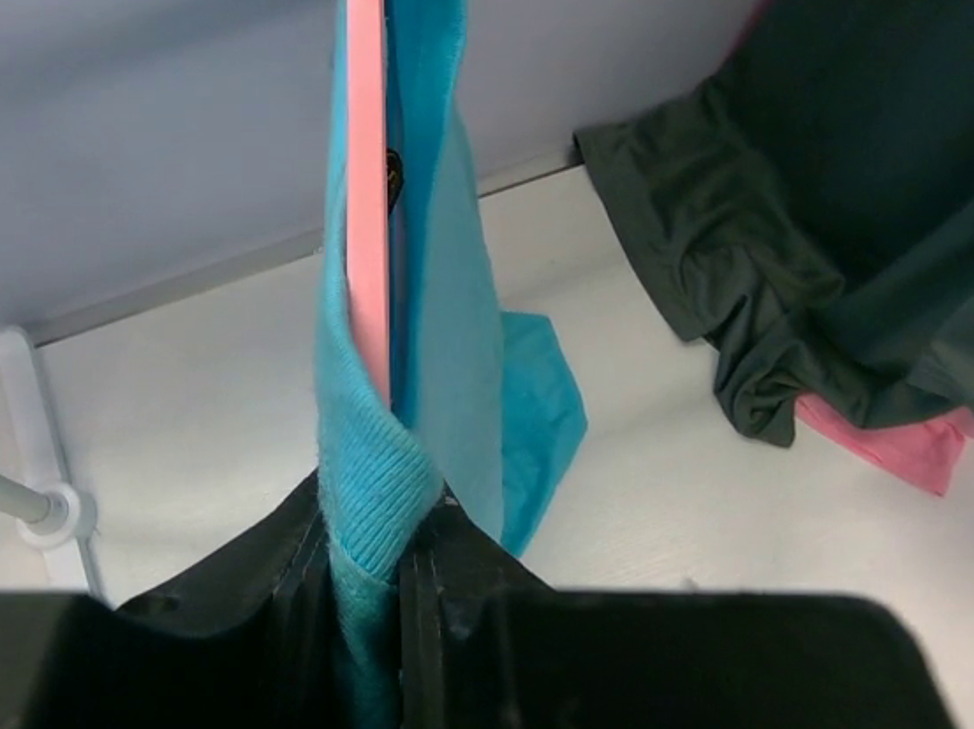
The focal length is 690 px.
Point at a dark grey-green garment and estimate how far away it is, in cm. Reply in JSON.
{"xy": [791, 201], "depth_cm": 64.3}
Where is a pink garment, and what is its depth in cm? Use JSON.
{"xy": [922, 455], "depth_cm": 56.3}
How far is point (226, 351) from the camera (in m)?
0.643
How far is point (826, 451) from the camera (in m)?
0.575
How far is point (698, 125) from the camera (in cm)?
69.3
